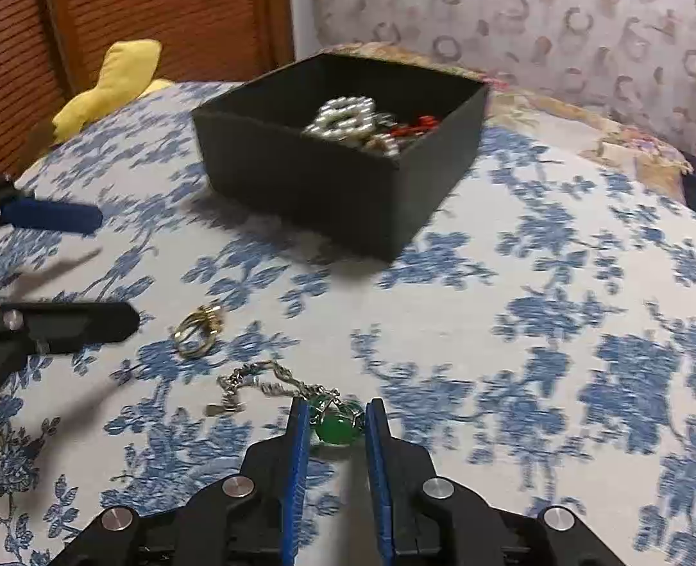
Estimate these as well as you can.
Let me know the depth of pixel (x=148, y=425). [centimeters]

13.2 cm.

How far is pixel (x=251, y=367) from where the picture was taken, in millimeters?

150 mm.

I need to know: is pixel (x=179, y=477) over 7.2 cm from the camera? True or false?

True.

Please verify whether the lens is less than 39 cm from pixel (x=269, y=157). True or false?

True.

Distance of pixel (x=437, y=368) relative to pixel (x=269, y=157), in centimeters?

12.2 cm.

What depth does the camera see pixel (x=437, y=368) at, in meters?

0.147 m.

